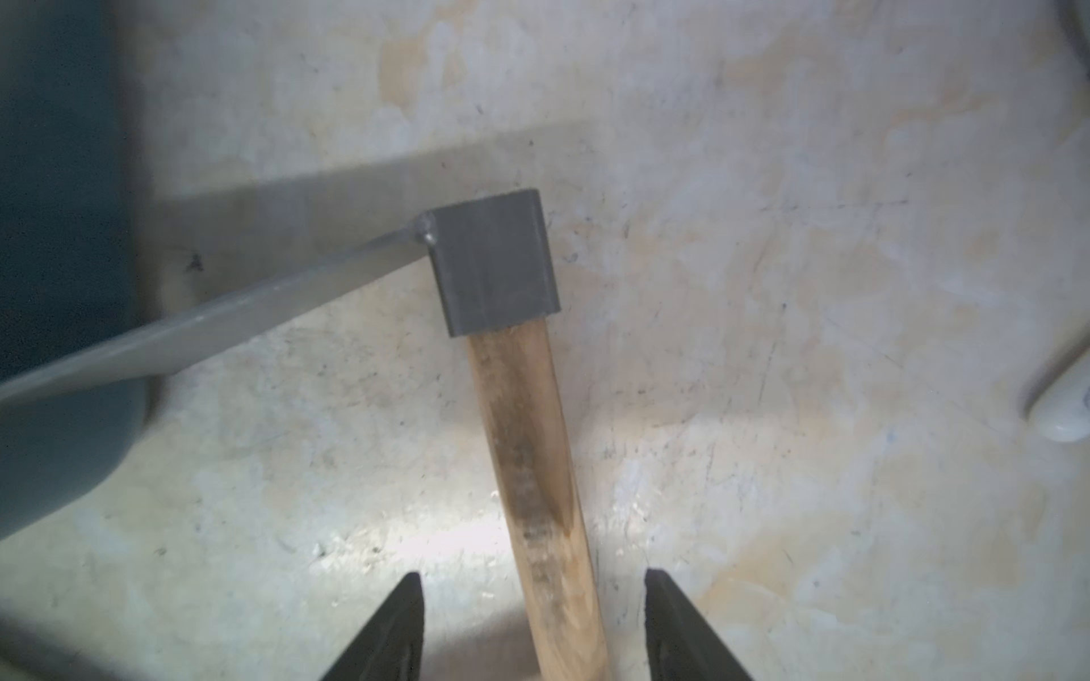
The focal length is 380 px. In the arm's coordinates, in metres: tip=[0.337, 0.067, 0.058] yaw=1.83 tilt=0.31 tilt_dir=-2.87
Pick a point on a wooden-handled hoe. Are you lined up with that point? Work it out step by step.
Wooden-handled hoe: pixel (518, 413)
Going straight down, the gripper lands at: (540, 533)
Gap right in the image: about -0.006 m
Gap up in the image: about 0.035 m
Image right, in the arm's axes = (cos(yaw), sin(yaw)) = (cos(1.83), sin(1.83)) = (-0.256, 0.967)
Image up, in the arm's axes = (-sin(yaw), cos(yaw)) = (-0.967, -0.256)
Move = gap right * image right + gap up * image up = -0.006 * (-0.256, 0.967) + 0.035 * (-0.967, -0.256) = (-0.032, -0.015) m
New position = tip + move = (0.337, 0.067) + (-0.032, -0.015) = (0.305, 0.052) m
Length of the move = sqrt((-0.032)^2 + (-0.015)^2) = 0.035 m
Lined up (within 0.02 m)? 0.035 >= 0.02, so no
